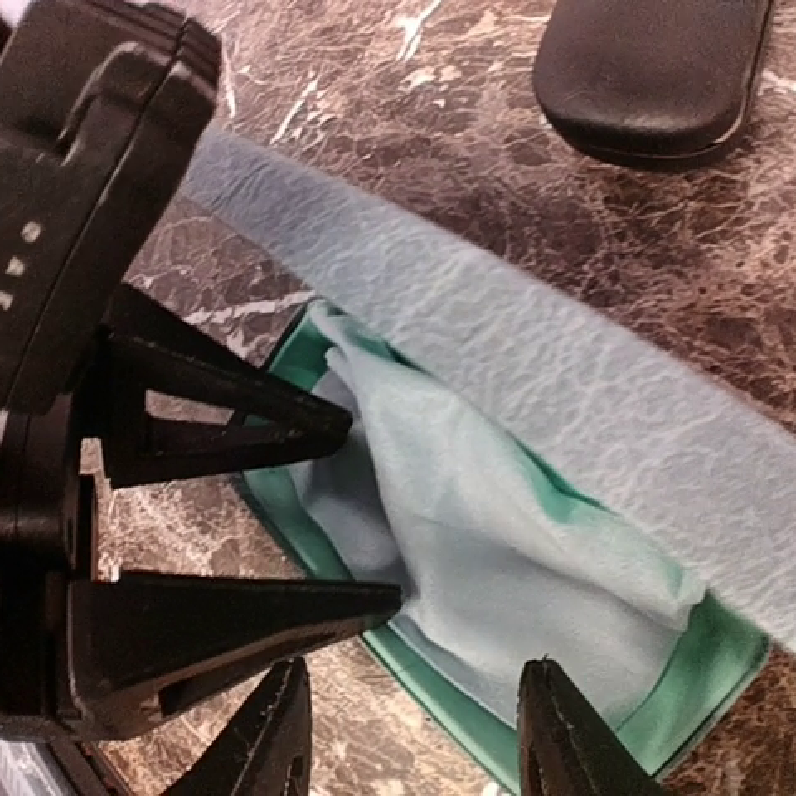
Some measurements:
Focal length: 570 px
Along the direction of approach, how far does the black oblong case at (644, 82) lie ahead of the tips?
The black oblong case at (644, 82) is 8.1 centimetres ahead.
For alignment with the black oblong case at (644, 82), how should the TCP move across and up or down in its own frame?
To center the black oblong case at (644, 82) on the tool axis, the gripper moves 5.8 centimetres right and 10.8 centimetres up.
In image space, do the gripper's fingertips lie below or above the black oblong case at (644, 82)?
The gripper's fingertips appear below the black oblong case at (644, 82) in the photo.
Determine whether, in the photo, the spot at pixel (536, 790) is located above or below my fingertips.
In the photo, the spot at pixel (536, 790) is below the fingertips.
